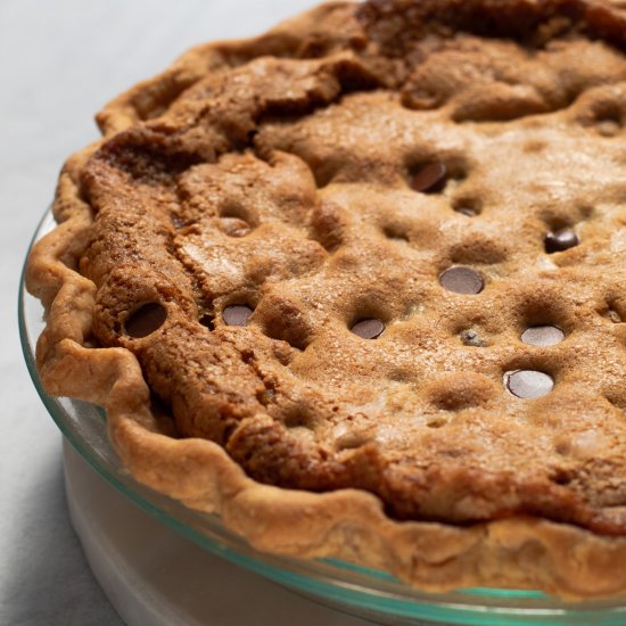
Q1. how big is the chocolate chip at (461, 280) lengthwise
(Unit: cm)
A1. About 1.1 cm.

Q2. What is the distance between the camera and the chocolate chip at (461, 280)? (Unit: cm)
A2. About 44.5 cm.

